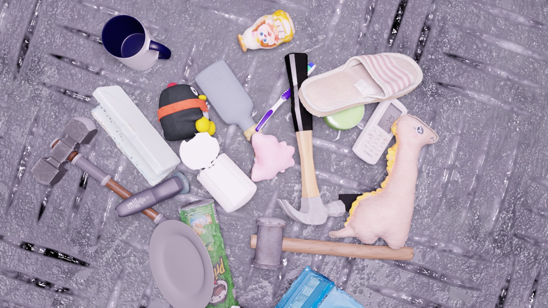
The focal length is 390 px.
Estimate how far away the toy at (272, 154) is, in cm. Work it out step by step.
Edges: (259, 132), (259, 181)
True size ≈ 9.7 cm
Size in pixels = 181 − 132 = 49 px
Distance = focal length × true size / size in pixels = 390 × 9.7 / 49 = 77.2 cm
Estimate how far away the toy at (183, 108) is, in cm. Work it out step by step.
Edges: (158, 121), (212, 121)
True size ≈ 10.3 cm
Size in pixels = 212 − 158 = 54 px
Distance = focal length × true size / size in pixels = 390 × 10.3 / 54 = 74.4 cm
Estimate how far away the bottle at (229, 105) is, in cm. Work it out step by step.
Edges: (207, 67), (253, 133)
True size ≈ 16.0 cm
Size in pixels = √((253 − 207)² + (133 − 67)²) = 80 px
Distance = focal length × true size / size in pixels = 390 × 16.0 / 80 = 78.0 cm
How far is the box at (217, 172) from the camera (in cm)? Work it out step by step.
Edges: (184, 140), (242, 207)
True size ≈ 16.6 cm
Size in pixels = √((242 − 184)² + (207 − 140)²) = 89 px
Distance = focal length × true size / size in pixels = 390 × 16.6 / 89 = 72.7 cm
